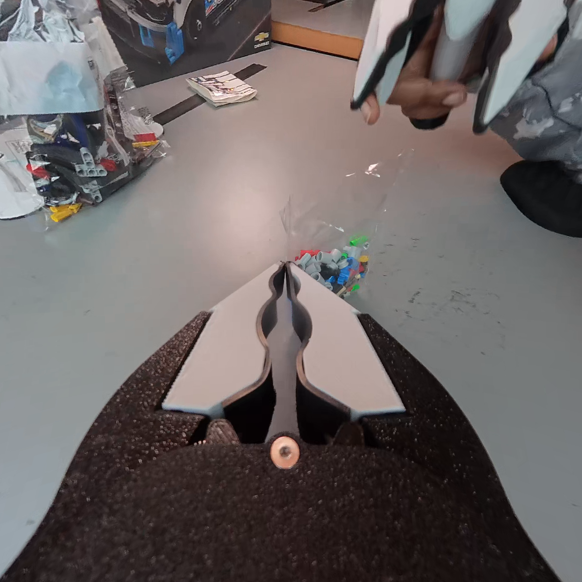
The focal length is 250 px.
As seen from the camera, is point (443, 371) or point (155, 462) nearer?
point (155, 462)

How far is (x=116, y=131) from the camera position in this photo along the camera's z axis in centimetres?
25.8

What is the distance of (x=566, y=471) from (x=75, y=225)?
1.403 ft

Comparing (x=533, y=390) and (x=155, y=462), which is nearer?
(x=155, y=462)

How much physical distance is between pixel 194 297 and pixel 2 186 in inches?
10.19

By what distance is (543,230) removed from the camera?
0.919 ft

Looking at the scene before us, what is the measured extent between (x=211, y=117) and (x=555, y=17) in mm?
382

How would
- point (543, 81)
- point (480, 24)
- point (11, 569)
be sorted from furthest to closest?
point (543, 81)
point (480, 24)
point (11, 569)

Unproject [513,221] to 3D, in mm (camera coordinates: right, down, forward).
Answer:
(249, -78, 286)

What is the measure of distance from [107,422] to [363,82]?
0.626 feet

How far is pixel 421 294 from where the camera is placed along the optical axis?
0.731 ft

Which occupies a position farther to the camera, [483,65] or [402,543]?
[483,65]

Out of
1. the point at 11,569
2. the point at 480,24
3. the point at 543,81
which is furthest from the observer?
the point at 543,81

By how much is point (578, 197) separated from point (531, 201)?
4.7 centimetres

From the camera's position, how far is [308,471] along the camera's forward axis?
1.93 inches

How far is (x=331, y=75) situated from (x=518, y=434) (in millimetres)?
627

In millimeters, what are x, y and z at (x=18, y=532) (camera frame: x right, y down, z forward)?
(-138, 123, 124)

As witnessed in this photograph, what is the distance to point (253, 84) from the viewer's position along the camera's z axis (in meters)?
0.46

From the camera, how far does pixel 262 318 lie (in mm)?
94

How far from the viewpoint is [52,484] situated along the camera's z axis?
0.14 meters

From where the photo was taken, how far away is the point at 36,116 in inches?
7.67

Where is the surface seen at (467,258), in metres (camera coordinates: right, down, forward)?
(0.174, -0.032, 0.251)

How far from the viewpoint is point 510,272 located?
9.58 inches
